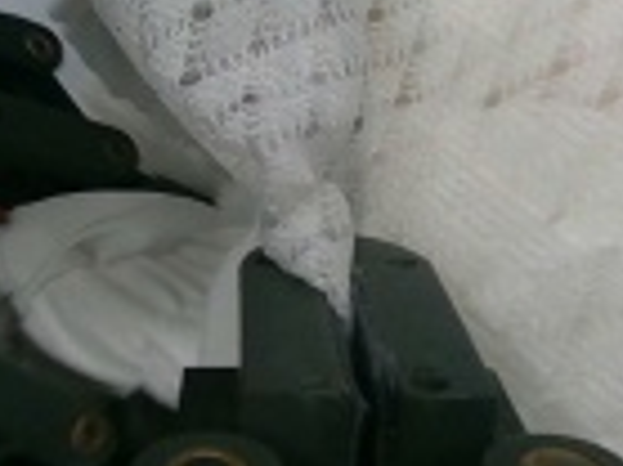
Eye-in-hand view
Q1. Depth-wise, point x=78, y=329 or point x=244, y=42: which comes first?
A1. point x=244, y=42

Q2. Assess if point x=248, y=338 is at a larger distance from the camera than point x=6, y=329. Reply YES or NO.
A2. NO

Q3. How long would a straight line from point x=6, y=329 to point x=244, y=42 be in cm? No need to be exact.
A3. 7

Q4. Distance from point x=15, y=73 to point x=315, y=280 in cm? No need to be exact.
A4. 9

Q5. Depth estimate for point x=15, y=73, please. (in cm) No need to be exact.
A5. 18

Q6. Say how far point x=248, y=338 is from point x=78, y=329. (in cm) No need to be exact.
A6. 6

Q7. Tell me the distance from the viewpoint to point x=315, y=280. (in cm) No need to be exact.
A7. 12

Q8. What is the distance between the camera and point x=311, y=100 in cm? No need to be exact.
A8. 13

